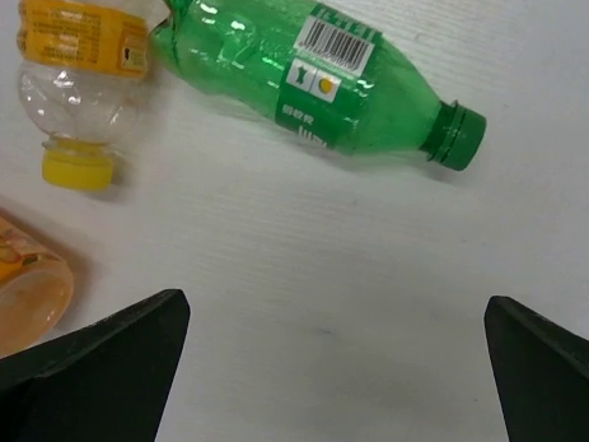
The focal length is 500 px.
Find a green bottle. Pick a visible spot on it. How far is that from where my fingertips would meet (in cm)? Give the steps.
Where the fingertips would meet: at (335, 306), depth ≈ 14.9 cm
Green bottle: at (252, 42), depth ≈ 21.6 cm
Forward = object depth - fingertip depth = 21.6 - 14.9 = 6.7 cm
Right of the fingertips ≈ -3.9 cm
Down from the fingertips ≈ -10.7 cm
Distance = √(forward² + right² + down²) = √(6.7² + (-3.9)² + (-10.7)²) = 13.2 cm
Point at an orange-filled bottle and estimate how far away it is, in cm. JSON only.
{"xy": [9, 284], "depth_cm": 23.6}
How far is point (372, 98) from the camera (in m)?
0.217
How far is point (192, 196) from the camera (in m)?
0.287
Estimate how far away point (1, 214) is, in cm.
29.1
